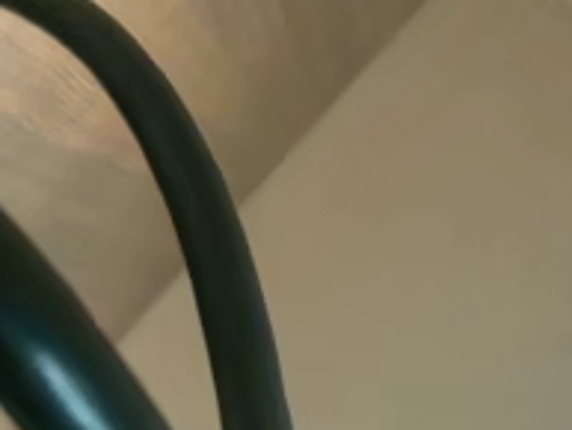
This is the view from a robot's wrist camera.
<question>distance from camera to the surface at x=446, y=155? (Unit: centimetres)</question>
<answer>Roughly 92.8 centimetres.</answer>
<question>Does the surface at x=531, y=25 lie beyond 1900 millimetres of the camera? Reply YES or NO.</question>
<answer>NO.</answer>
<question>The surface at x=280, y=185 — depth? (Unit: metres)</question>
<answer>Roughly 0.951 metres.</answer>
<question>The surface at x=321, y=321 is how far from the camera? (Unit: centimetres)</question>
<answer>Roughly 93.7 centimetres.</answer>
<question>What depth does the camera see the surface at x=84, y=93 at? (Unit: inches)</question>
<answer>Roughly 18.2 inches.</answer>
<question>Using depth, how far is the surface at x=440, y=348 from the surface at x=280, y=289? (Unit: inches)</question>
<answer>Roughly 6.5 inches.</answer>
